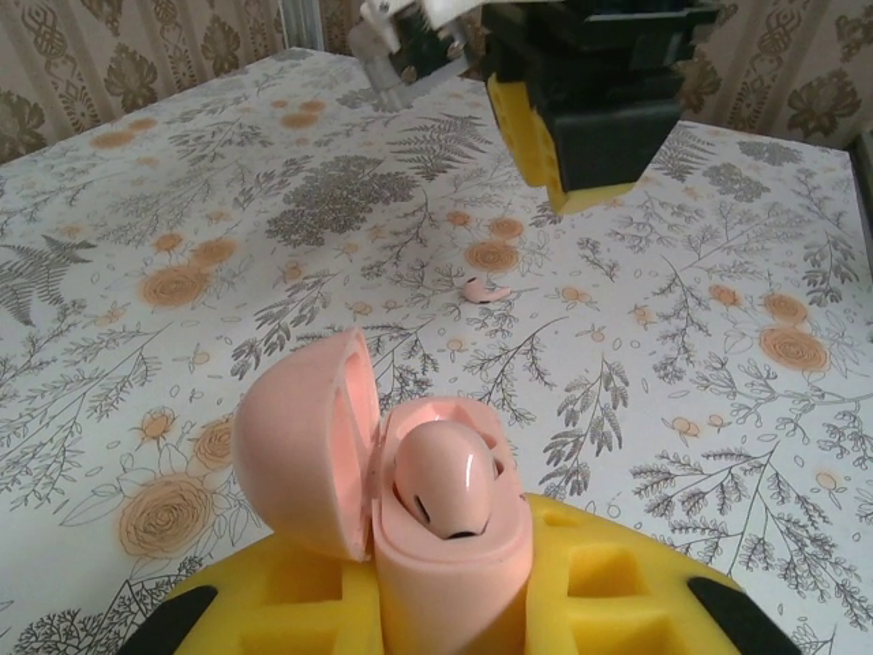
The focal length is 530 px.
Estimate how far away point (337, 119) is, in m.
0.568
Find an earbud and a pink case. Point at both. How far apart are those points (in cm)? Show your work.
Earbud: pixel (444, 463), depth ≈ 6.3 cm
Pink case: pixel (314, 446), depth ≈ 5.7 cm
Gap across the image ≈ 1.4 cm
Depth gap = 6.3 - 5.7 = 0.6 cm
Straight-line distance = sqrt(gap across the image^2 + depth gap^2) = sqrt(1.4^2 + 0.6^2) = 1.5 cm
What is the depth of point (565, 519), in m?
0.077
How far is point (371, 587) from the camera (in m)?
0.062
